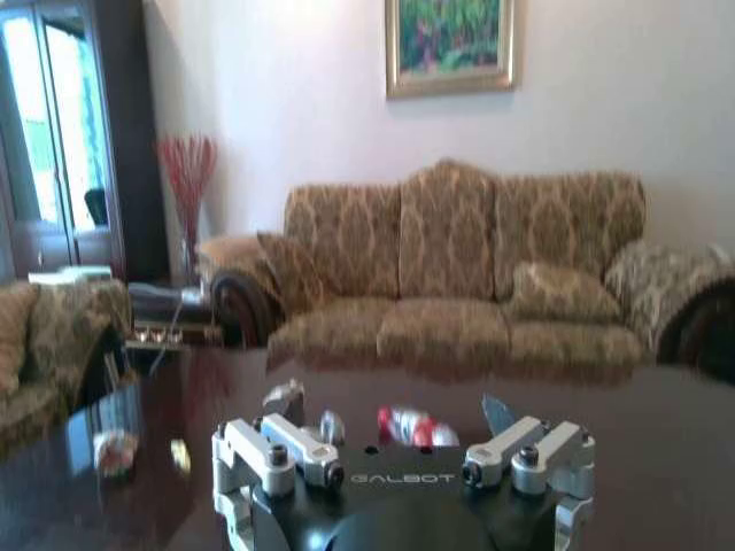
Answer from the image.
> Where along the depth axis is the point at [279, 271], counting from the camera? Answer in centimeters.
The depth of the point at [279, 271] is 188.5 cm.
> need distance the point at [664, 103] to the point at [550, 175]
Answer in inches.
distance from the point at [664, 103] to the point at [550, 175] is roughly 27.9 in
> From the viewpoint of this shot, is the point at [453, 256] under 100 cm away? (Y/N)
N
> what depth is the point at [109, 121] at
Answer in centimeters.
The camera sees the point at [109, 121] at a depth of 244.9 cm.
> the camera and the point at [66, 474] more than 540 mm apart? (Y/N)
Y
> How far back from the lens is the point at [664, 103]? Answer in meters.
From the lens, the point at [664, 103] is about 2.059 m away.
